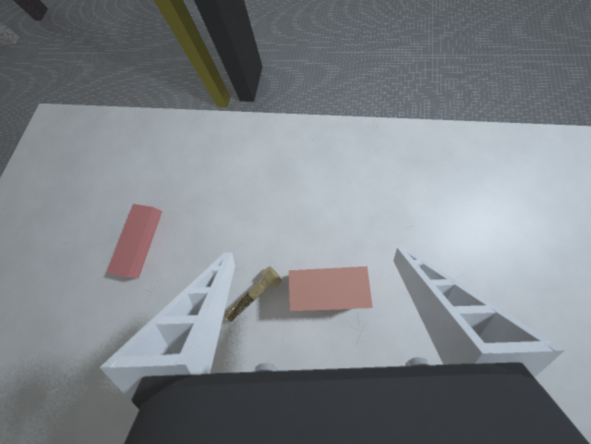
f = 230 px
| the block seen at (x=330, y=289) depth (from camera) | 19.5cm |
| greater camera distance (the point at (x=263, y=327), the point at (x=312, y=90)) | the point at (x=312, y=90) |
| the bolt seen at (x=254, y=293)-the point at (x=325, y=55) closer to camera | the bolt seen at (x=254, y=293) |
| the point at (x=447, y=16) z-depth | 142.3cm |
